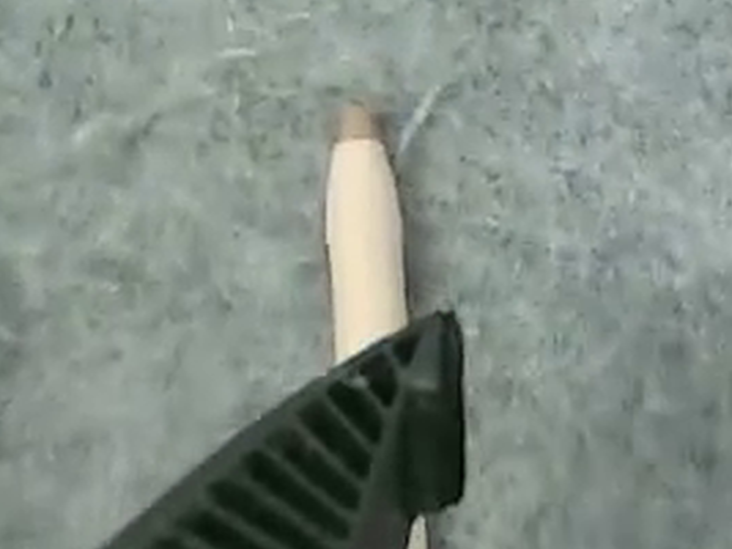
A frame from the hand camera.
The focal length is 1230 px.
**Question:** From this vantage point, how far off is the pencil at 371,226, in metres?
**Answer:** around 0.185 m

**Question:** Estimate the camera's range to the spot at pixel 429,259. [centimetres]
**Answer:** around 19.2 cm

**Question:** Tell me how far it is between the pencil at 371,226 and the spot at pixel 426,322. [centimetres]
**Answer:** around 5.5 cm

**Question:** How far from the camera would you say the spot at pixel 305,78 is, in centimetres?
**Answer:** around 19.8 cm

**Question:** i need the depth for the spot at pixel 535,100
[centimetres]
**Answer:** around 19.7 cm

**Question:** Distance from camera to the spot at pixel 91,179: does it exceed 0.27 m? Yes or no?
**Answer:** no

